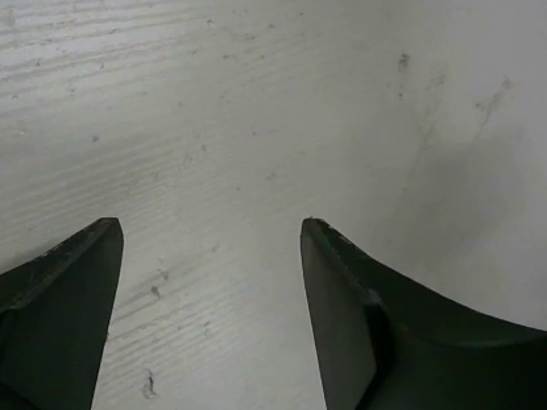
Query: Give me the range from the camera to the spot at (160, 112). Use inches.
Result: Roughly 7.5 in
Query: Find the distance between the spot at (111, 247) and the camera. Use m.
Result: Roughly 0.143 m
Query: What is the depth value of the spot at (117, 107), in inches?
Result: Roughly 7.1 in
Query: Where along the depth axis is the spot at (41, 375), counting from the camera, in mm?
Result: Roughly 89 mm
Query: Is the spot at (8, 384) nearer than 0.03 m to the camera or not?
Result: Nope
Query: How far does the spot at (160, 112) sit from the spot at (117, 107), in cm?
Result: Roughly 1.7 cm
